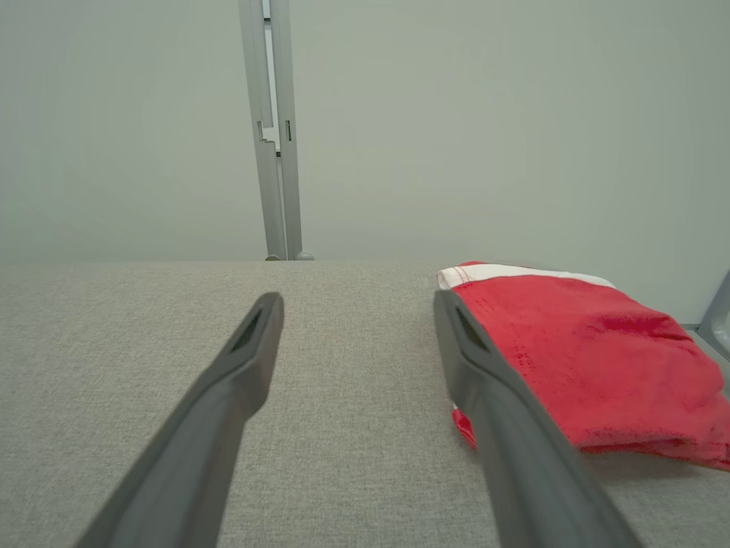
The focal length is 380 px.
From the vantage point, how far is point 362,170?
71.6 cm

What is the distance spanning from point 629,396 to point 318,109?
620 mm

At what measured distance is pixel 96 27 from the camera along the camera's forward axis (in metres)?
0.573

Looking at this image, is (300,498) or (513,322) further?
(513,322)

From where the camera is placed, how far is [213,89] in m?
0.632

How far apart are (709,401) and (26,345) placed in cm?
50.0

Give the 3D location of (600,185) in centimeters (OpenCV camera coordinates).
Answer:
(45.6, -17.1, 74.5)

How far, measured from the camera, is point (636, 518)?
209 mm

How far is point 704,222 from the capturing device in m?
0.787

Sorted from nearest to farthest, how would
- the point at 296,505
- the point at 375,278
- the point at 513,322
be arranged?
1. the point at 296,505
2. the point at 513,322
3. the point at 375,278

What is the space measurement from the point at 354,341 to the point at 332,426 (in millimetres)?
88

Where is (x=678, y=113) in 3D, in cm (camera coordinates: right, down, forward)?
(56.8, -29.1, 68.8)

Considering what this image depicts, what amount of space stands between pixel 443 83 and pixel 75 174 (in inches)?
27.83

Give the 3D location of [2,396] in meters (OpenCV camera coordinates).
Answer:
(-0.265, 0.090, 0.252)

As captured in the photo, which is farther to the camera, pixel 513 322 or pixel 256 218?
pixel 256 218

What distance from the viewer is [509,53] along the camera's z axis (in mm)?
635

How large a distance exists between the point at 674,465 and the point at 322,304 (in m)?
0.288

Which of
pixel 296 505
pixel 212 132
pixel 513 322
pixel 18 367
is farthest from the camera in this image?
pixel 212 132

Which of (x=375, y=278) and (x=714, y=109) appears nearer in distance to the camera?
(x=375, y=278)

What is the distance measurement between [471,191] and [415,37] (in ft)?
0.947

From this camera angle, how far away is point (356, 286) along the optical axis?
413 mm

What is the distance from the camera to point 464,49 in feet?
2.065

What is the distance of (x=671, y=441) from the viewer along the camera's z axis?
20.2cm
